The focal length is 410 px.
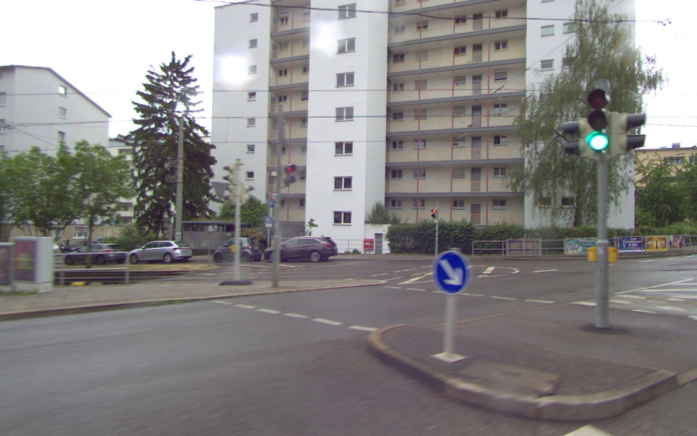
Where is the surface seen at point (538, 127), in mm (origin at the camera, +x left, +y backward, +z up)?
(-12496, -26593, 5729)

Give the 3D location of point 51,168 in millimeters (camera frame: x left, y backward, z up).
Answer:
(15708, -21732, 2518)

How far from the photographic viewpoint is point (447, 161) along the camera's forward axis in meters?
38.0

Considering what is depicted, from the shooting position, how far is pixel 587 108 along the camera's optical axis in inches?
221

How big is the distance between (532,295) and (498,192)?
3017 cm

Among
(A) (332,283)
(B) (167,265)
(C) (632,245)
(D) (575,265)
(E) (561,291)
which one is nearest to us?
(E) (561,291)

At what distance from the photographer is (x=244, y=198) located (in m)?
12.1

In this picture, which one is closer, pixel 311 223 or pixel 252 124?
pixel 311 223

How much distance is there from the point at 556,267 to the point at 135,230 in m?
35.5

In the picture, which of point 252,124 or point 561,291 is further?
point 252,124

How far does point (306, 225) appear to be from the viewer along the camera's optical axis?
3445 centimetres

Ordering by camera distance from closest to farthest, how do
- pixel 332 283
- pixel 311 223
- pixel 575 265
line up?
pixel 332 283
pixel 575 265
pixel 311 223

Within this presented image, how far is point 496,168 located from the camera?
36.5 m

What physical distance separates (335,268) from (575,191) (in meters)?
19.7

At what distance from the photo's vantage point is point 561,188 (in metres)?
33.1

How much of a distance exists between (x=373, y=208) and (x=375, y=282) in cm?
2235

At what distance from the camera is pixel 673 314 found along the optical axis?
640 cm

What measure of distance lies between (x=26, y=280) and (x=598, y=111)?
469 inches

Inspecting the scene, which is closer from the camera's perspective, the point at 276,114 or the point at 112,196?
the point at 276,114

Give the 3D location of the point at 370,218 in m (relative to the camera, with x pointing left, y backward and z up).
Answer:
(-1.73, -32.41, -0.07)

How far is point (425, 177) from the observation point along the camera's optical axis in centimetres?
3865

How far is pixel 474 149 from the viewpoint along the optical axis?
37.5 m

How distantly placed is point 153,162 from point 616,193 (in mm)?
39651
